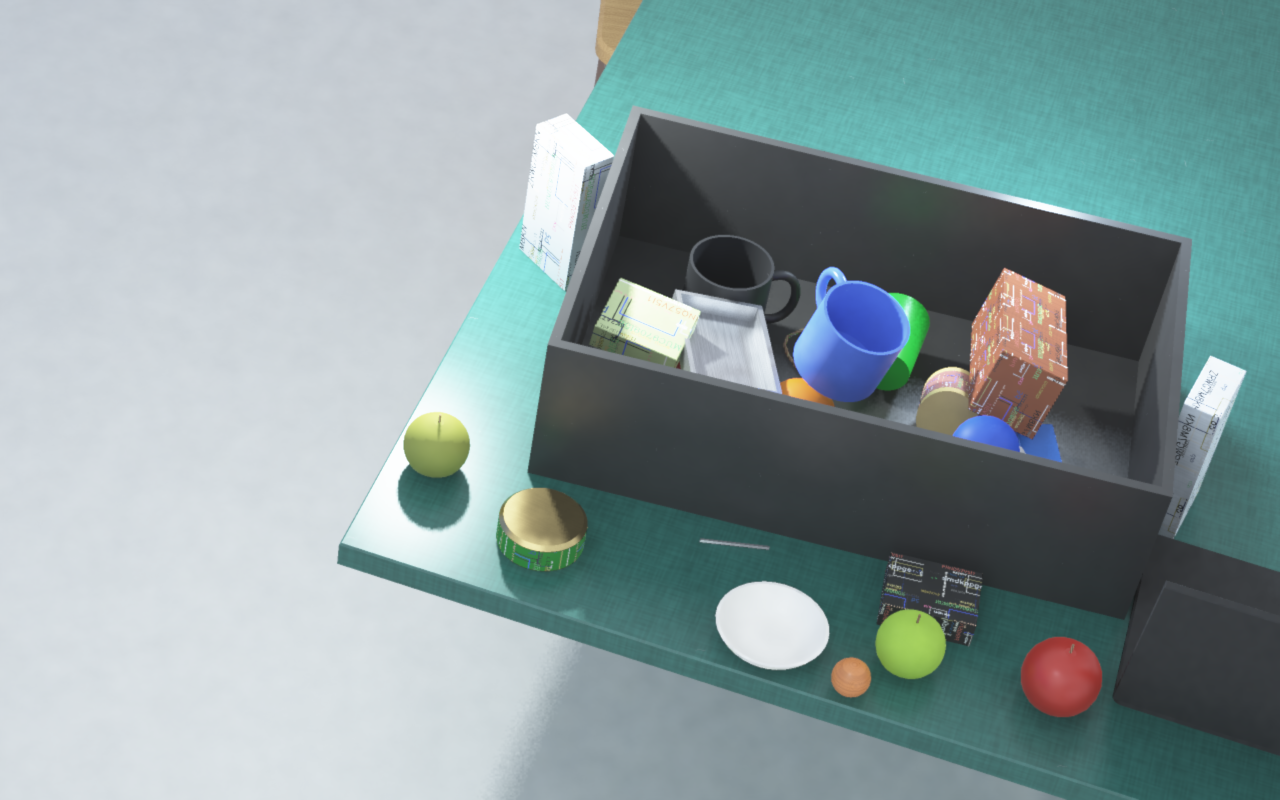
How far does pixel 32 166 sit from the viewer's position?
3958 mm

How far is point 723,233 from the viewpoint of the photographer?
2876mm

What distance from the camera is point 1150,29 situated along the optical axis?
3.36 meters

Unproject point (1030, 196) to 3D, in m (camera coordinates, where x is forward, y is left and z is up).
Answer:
(3.070, -0.450, 0.235)

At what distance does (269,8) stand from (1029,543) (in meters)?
2.18

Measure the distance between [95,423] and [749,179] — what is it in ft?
3.84

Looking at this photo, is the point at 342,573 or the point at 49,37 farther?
the point at 49,37

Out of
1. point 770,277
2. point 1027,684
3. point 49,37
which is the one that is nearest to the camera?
point 1027,684

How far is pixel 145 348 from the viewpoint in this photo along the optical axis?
370.5 cm

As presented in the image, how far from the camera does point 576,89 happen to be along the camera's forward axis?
4.29m

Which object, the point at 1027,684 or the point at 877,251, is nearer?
the point at 1027,684

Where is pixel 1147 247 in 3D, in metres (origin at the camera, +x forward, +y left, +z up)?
(2.776, -0.529, 0.159)

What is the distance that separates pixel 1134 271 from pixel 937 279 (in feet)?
0.69

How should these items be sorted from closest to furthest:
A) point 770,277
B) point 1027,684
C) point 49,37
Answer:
1. point 1027,684
2. point 770,277
3. point 49,37

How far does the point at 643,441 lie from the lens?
8.412 ft

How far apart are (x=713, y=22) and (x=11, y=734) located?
1.20m

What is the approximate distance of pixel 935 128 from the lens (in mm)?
3142

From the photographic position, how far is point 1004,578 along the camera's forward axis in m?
2.59

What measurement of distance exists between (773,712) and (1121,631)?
34.30 inches

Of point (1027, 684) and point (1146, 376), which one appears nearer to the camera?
point (1027, 684)

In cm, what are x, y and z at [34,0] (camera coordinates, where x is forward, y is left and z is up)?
(426.0, 96.8, 63.9)

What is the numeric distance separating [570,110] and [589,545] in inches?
70.54

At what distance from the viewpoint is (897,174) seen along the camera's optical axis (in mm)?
2780
